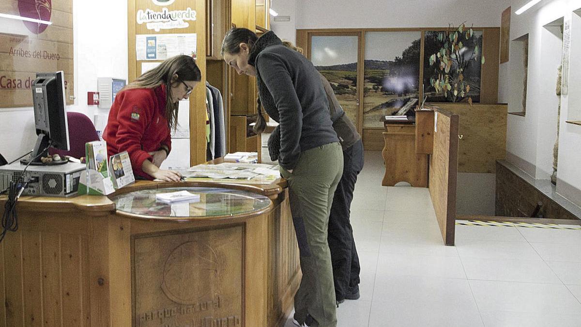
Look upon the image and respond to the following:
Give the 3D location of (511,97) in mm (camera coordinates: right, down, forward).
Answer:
(4119, -1239, 11320)

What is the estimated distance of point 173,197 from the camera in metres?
2.70

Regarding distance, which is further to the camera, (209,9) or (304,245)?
(209,9)

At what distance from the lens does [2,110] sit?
13.0 feet

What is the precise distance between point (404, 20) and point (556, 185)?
5.67 metres

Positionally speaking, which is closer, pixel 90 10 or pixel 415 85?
pixel 90 10

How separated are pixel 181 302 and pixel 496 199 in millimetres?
9326

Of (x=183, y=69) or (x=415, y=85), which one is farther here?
(x=415, y=85)

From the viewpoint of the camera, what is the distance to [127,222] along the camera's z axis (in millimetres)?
2473

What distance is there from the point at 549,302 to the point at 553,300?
0.06 meters

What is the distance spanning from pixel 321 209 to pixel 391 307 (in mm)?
1054

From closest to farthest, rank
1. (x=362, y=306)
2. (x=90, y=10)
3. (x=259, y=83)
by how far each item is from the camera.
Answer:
1. (x=259, y=83)
2. (x=362, y=306)
3. (x=90, y=10)

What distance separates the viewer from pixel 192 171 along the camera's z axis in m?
3.45

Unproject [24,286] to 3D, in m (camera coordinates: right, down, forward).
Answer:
(-1.15, 0.53, 2.62)

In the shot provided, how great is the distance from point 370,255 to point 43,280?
2873 mm

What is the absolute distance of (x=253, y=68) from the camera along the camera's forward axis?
3164mm

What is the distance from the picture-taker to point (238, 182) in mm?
3088

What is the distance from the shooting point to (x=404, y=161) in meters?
8.16

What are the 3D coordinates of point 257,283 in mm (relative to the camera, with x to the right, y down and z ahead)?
(-151, 551, 2795)

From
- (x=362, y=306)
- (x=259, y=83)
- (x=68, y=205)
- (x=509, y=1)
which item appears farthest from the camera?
(x=509, y=1)

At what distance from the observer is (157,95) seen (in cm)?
320

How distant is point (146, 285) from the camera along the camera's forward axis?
2.55 metres

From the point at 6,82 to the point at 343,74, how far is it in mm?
9742
